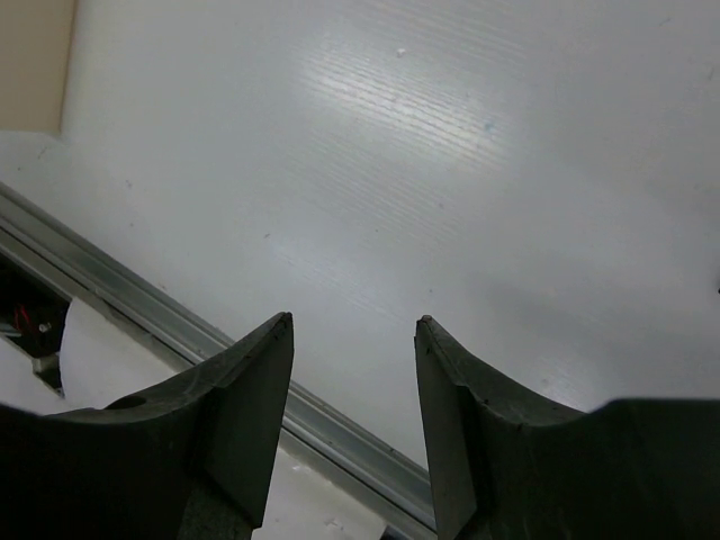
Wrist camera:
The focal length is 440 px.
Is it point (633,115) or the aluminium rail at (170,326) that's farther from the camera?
Of the two, point (633,115) and the aluminium rail at (170,326), the farther is the aluminium rail at (170,326).
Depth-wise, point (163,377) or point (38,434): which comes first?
When point (163,377) and point (38,434) are compared by distance to the camera, the closer is point (38,434).
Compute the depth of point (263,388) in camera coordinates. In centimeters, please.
The camera is separated from point (263,388) by 10.9 cm.
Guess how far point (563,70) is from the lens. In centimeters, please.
The camera sees point (563,70) at a depth of 26.5 cm.
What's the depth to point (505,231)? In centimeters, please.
The estimated depth of point (505,231) from the camera is 29.6 cm.
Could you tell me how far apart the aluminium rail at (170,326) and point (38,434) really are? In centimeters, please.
The real-world distance between the aluminium rail at (170,326) and point (38,434) is approximately 43.6 cm.
